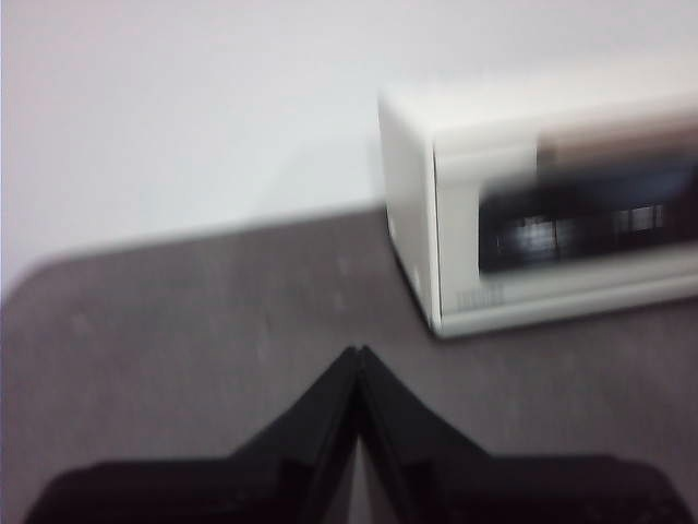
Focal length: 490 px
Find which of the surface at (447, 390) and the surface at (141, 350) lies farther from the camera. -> the surface at (141, 350)
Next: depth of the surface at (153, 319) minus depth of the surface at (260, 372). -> 0.100 m
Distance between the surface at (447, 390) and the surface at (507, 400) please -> 0.047 m
